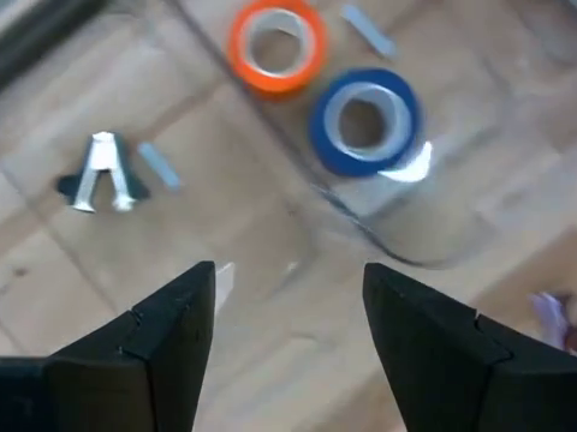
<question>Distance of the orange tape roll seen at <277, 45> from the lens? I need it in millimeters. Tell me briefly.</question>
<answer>About 272 mm.</answer>
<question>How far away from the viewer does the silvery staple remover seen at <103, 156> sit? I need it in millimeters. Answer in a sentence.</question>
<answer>It's roughly 264 mm from the lens.</answer>
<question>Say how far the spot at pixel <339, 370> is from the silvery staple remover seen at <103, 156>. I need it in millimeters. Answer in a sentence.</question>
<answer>I get 225 mm.</answer>
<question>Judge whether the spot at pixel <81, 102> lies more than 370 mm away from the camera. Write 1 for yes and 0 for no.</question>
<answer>0</answer>
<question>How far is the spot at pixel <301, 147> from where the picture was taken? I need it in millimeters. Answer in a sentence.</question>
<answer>Its depth is about 275 mm.</answer>
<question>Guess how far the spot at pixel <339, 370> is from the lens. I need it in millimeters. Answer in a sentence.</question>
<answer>The spot at pixel <339, 370> sits about 277 mm away.</answer>
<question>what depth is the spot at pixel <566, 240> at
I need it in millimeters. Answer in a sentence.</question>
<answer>The camera is 286 mm from the spot at pixel <566, 240>.</answer>
